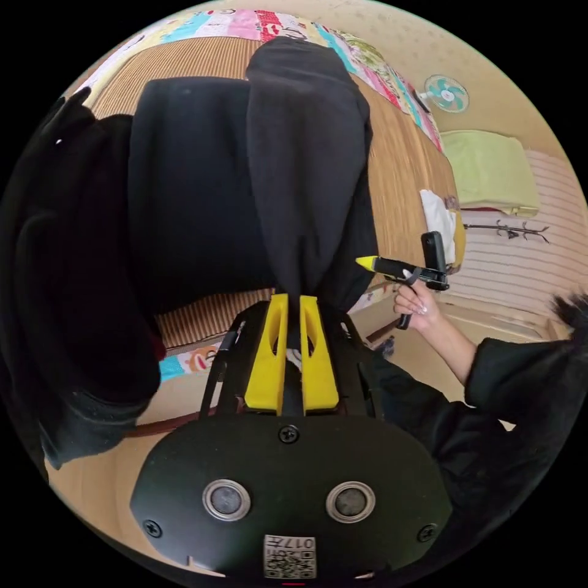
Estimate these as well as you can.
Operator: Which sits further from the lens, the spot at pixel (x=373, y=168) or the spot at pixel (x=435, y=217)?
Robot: the spot at pixel (x=435, y=217)
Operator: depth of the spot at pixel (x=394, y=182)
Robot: 0.413 meters
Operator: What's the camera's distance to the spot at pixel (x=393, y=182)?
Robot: 0.411 meters
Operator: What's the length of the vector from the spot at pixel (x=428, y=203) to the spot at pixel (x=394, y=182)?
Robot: 0.243 meters
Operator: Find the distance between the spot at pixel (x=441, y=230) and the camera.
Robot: 0.538 meters
